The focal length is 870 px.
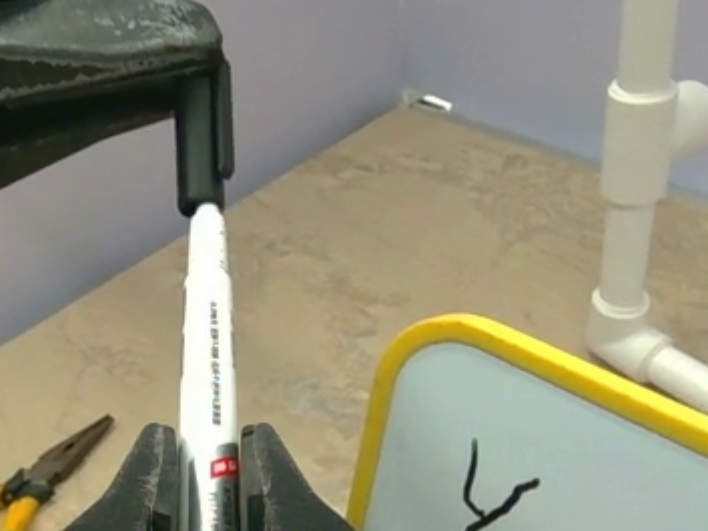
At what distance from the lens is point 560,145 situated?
2.684 feet

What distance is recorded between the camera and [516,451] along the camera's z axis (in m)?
0.202

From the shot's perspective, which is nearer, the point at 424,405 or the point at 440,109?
the point at 424,405

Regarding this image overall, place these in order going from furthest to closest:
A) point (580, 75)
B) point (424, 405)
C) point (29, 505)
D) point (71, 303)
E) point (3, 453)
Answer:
1. point (580, 75)
2. point (71, 303)
3. point (3, 453)
4. point (29, 505)
5. point (424, 405)

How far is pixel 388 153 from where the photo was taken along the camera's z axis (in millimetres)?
815

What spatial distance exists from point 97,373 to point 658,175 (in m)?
0.379

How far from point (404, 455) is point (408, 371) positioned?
0.075 feet

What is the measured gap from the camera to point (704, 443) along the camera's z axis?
17.4 centimetres

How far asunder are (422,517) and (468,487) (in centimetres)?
1.9

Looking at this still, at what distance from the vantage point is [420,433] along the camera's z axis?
21.8cm

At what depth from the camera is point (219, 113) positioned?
0.201 meters

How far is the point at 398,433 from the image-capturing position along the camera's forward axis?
22.3 cm

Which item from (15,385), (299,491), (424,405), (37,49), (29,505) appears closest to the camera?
(299,491)

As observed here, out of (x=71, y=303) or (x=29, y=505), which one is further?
(x=71, y=303)

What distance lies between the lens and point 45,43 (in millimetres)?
178

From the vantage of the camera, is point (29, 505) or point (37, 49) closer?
point (37, 49)

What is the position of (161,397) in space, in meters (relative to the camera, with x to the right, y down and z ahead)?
(-0.132, 0.091, 0.580)

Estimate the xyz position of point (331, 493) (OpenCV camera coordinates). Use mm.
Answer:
(-14, 135, 508)

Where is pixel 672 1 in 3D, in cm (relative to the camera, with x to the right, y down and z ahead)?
(14.7, -12.3, 44.9)

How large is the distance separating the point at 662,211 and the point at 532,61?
0.184m

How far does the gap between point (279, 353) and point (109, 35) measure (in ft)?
1.425

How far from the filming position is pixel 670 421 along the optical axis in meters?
0.178

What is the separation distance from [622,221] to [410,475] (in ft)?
1.083
